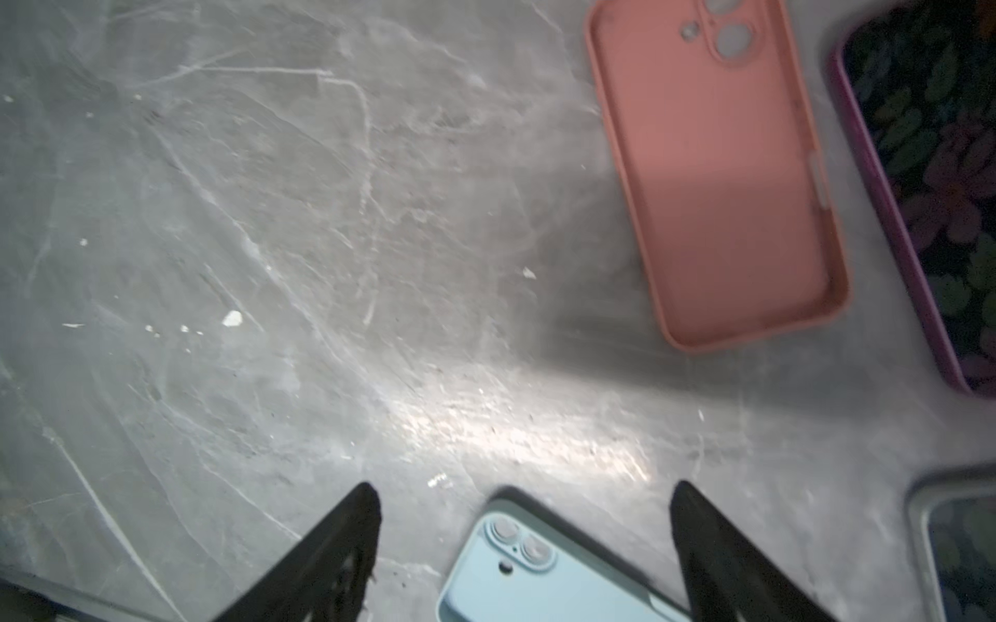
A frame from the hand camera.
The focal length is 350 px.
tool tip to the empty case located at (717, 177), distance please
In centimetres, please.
14.7 centimetres
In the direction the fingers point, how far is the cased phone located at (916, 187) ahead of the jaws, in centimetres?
7.6 centimetres
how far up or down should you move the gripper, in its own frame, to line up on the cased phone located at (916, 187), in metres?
up by 0.064 metres
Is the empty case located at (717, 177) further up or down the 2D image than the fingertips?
up
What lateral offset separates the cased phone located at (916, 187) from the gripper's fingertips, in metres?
right by 0.156 metres
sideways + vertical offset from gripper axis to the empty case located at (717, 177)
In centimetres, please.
right by 8.9 centimetres; up by 6.4 centimetres
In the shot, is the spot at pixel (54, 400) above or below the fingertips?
above
